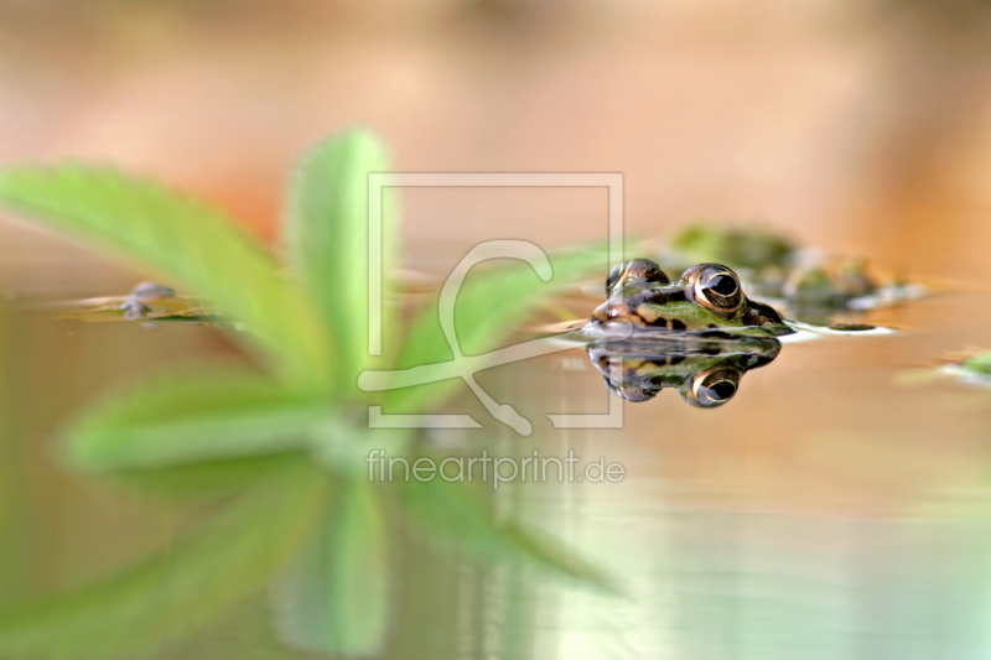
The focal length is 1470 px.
The camera is separated from the frog at [680, 302] by 9.5 inches.
A string stretched from pixel [828, 510] to the frog at [680, 302] would measure 2.9 inches.
Looking through the camera, pixel [492, 533] is about 6.5 inches away.
In camera coordinates, pixel [480, 498] has a depth of 6.8 inches.
Pixel [122, 458] has a depth from the camera of 7.0 inches.
Pixel [828, 510] lies at roughly 6.7 inches from the camera.
